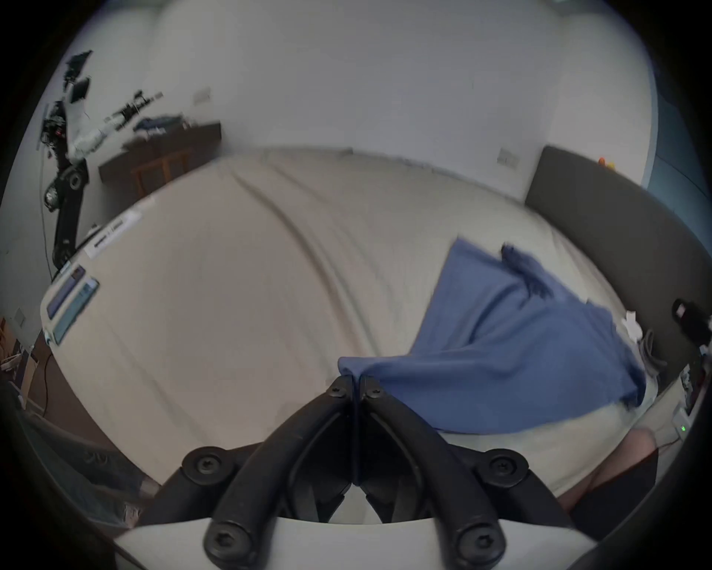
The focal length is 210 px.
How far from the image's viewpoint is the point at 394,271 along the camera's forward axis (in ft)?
1.023

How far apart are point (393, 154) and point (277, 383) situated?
1.364 m

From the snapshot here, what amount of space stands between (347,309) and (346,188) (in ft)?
1.479

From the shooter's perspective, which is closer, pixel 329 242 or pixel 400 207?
pixel 329 242

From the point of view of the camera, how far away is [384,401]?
8.2 cm

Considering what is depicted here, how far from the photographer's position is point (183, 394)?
0.139 meters

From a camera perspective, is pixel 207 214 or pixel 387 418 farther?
pixel 207 214

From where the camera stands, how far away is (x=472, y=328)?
0.778ft

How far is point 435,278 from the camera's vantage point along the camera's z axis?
31.2cm

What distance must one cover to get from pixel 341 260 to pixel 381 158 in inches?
42.38

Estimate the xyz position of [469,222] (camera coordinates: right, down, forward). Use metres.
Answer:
(0.323, -0.182, 0.530)

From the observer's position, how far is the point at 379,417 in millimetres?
74

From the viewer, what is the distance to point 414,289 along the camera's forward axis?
11.36 inches

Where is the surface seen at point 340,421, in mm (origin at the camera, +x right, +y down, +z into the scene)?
(-7, 57, 77)

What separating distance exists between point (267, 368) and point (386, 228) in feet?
1.106

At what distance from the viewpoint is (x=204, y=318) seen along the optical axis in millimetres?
207

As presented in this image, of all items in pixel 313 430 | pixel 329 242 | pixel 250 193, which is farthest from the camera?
pixel 250 193

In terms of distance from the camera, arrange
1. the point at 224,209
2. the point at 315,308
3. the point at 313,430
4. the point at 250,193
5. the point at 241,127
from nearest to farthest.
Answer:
the point at 313,430, the point at 315,308, the point at 224,209, the point at 250,193, the point at 241,127

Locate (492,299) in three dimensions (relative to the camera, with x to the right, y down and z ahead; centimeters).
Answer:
(20.4, 2.0, 27.4)

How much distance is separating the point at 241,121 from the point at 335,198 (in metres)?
1.251

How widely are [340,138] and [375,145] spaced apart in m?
0.219

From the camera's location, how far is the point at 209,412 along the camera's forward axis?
0.446ft

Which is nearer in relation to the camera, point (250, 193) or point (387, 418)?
point (387, 418)
